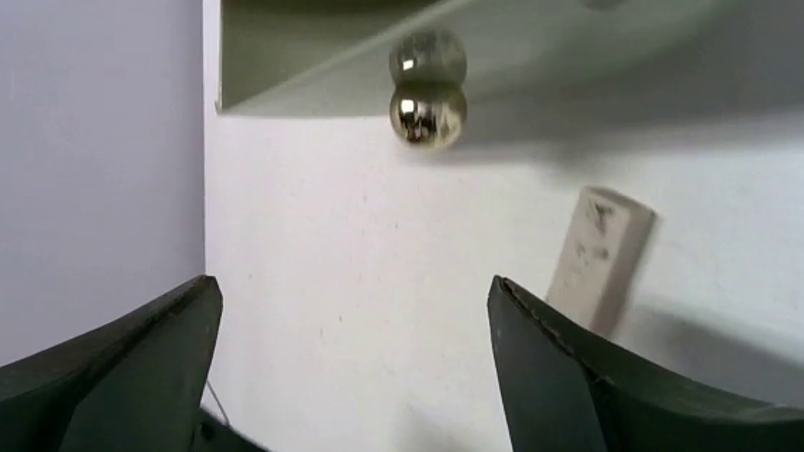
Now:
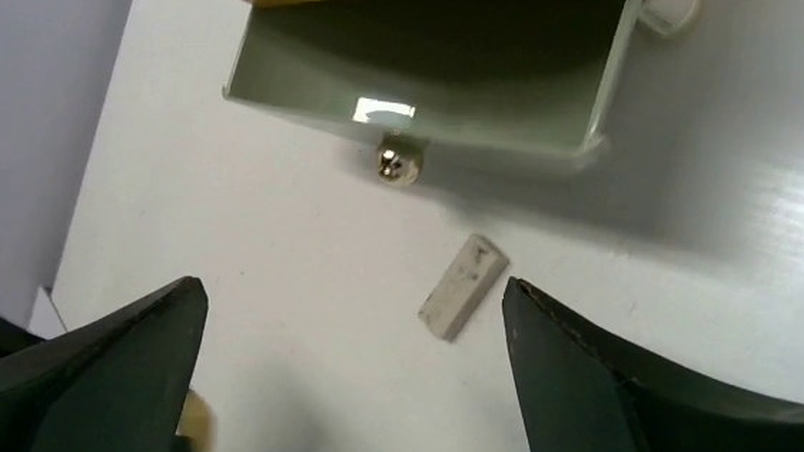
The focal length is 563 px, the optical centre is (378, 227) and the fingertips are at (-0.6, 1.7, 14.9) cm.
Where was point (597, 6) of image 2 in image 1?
out of view
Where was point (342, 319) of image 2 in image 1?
[452, 353]
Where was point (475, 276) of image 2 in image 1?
[605, 253]
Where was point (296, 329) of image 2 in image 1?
[407, 376]
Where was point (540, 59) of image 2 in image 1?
out of view
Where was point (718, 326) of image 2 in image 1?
out of view
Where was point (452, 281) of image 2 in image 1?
[573, 268]
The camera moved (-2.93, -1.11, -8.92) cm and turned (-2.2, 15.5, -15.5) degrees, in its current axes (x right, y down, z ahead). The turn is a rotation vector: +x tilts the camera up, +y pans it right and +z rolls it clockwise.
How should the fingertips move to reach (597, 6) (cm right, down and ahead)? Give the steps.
In image 1: out of view, so can't triangulate
Estimated depth: about 16.4 cm
Right of the camera = (x - centre x) * depth / focal length = (597 - 378) * 16.4 / 563 = 6.4 cm
Down from the camera = (y - centre y) * depth / focal length = (6 - 227) * 16.4 / 563 = -6.4 cm
From the fingertips = (right, down, depth) - fingertips = (6.4, -6.4, 16.4) - (-0.6, 1.7, 14.9) = (7.0, -8.1, 1.5) cm
Is that point where the fingertips would close? no
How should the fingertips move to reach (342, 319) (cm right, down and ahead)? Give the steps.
In image 1: (452, 353)
Lens distortion: small
Without the rotation = (452, 353) rotated by (2.2, -15.5, 15.5) degrees = (267, 326)
Shift in x = 267 - 342 = -75 px
Pixels from centre = 267 - 378 = -111 px
Depth = (focal length * move right - pixels from centre * move ahead) / shift = (563 * (-2.93) - (-111) * (-8.92)) / (-75) = (-1649.59 - 990.12) / (-75) = -2639.71 / (-75) = 35.2 cm
Right of the camera = (x - centre x) * depth / focal length = (342 - 378) * 35.2 / 563 = -2.3 cm
Down from the camera = (y - centre y) * depth / focal length = (319 - 227) * 35.2 / 563 = 5.8 cm
From the fingertips = (right, down, depth) - fingertips = (-2.3, 5.8, 35.2) - (-0.6, 1.7, 14.9) = (-1.7, 4.1, 20.3) cm
Is that point where the fingertips would close? no
